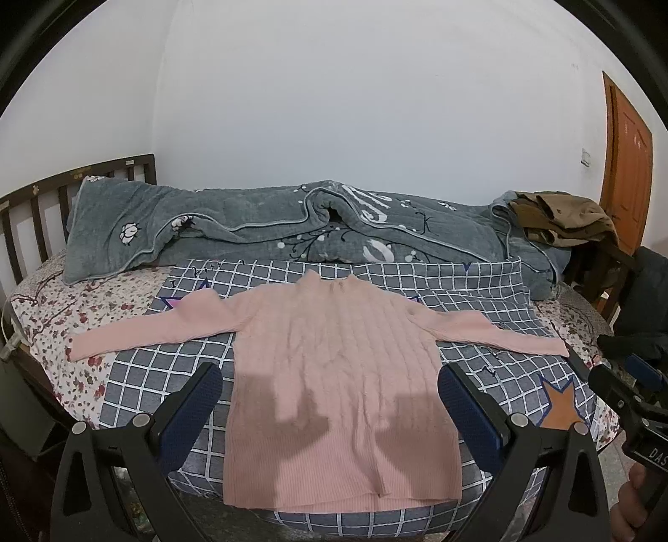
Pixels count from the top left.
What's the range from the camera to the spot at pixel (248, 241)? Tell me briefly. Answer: About 67.4 centimeters.
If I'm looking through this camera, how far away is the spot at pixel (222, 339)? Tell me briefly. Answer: 41.1 centimeters, roughly.
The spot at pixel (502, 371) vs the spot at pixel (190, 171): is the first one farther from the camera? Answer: no
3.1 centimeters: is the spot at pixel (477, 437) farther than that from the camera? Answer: yes
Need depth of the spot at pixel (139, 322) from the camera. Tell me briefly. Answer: It's 40.0 centimeters away.
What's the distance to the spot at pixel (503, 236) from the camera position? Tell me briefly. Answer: 74.1 centimeters from the camera.
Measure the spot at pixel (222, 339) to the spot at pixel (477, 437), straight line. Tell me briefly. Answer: Roughly 42.8 centimeters in a straight line.
